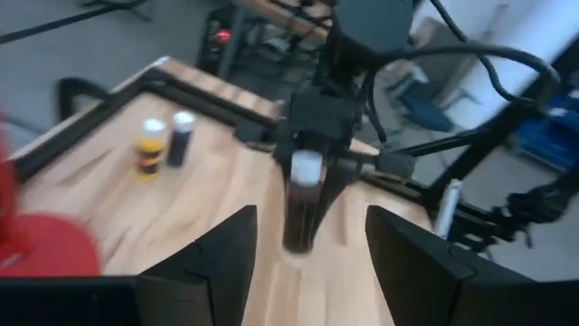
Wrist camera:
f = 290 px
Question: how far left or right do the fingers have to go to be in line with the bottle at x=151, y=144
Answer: Roughly 21.7 centimeters to the left.

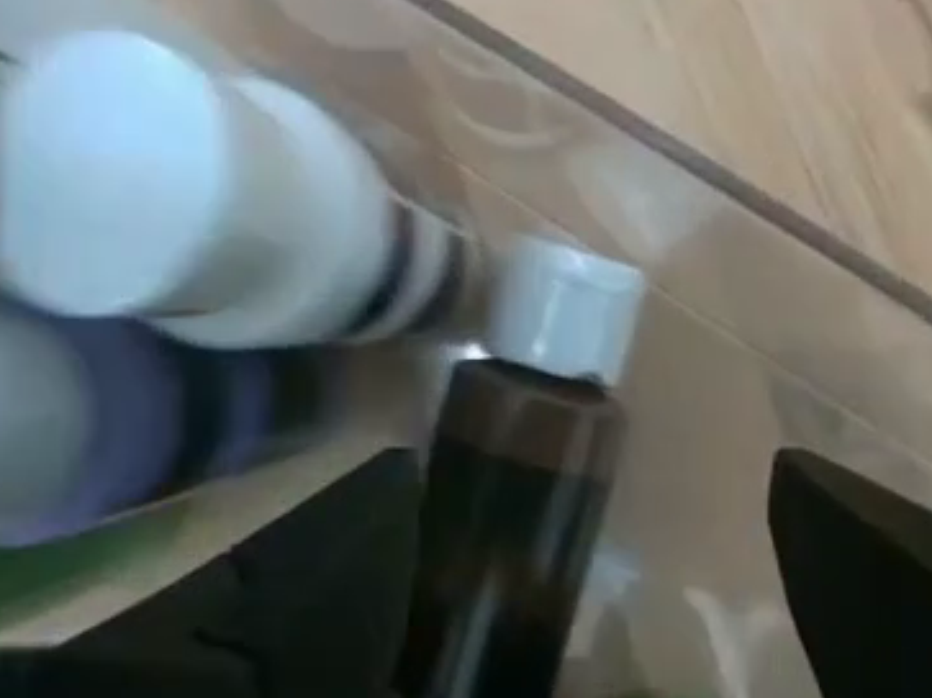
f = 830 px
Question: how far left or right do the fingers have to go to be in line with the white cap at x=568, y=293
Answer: Roughly 0.5 centimeters to the left.

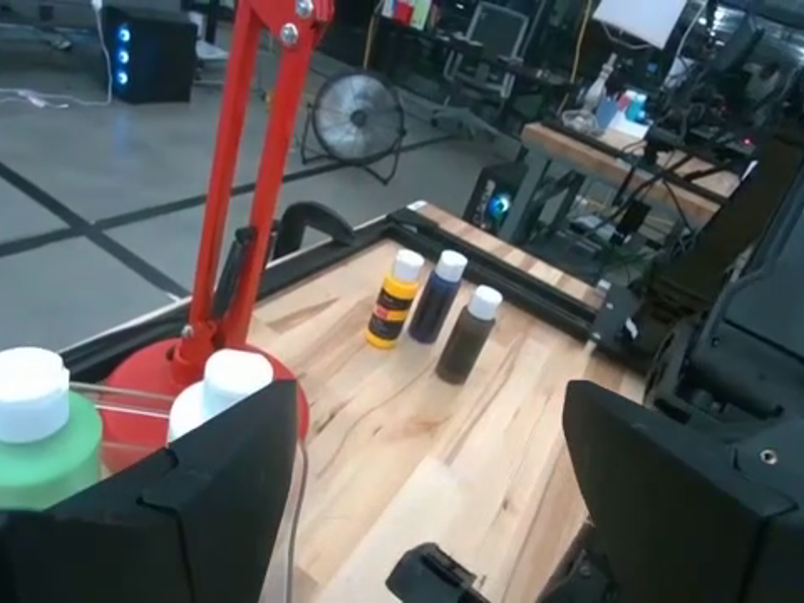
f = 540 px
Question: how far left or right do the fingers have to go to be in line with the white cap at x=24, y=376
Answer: Roughly 13.9 centimeters to the left.

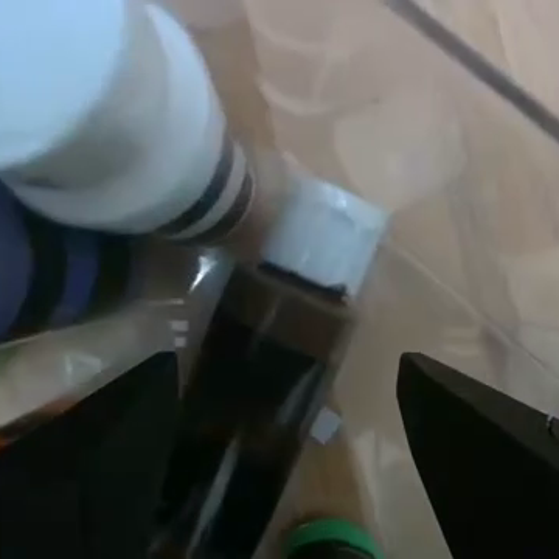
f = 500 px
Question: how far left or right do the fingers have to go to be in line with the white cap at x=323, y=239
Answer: Roughly 0.8 centimeters to the right.

